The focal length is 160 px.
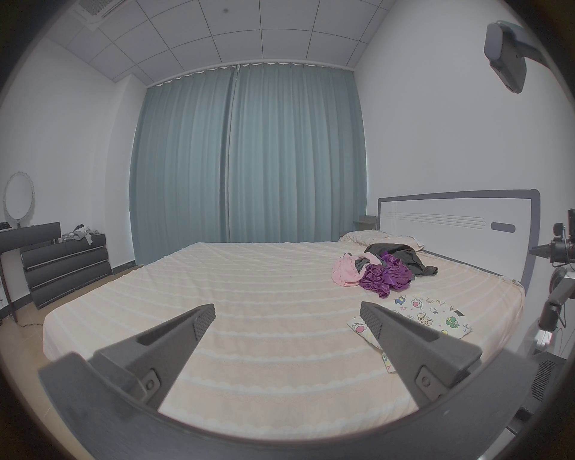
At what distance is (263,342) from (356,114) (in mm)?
2524

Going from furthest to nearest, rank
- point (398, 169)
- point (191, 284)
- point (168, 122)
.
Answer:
point (168, 122)
point (398, 169)
point (191, 284)

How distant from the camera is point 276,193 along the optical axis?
175.3 centimetres

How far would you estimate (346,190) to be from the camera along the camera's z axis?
6.102ft

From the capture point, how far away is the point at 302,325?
39.1 cm

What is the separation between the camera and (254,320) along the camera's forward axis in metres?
0.41

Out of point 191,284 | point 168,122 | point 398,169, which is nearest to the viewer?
point 191,284

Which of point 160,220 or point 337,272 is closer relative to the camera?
point 337,272

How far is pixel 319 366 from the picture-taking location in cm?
25.1

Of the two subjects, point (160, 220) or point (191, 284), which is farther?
point (160, 220)

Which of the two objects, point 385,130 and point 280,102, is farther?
point 280,102

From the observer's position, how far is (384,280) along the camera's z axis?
55.7cm

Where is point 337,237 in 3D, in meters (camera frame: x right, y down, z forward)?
(0.660, 0.093, 1.952)

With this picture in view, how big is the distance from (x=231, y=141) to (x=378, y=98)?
182.0 cm

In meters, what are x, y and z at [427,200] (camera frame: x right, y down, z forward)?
(1.072, -0.226, 0.923)

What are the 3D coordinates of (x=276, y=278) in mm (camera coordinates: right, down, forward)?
(-47, 226, 714)

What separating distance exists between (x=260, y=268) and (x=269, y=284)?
0.20 metres

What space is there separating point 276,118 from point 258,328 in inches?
81.60

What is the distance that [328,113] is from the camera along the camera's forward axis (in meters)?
1.69

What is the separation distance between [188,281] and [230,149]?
1.59m

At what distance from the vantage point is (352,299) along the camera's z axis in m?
0.51

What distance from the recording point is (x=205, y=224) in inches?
67.70

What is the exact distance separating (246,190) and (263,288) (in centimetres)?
136.0
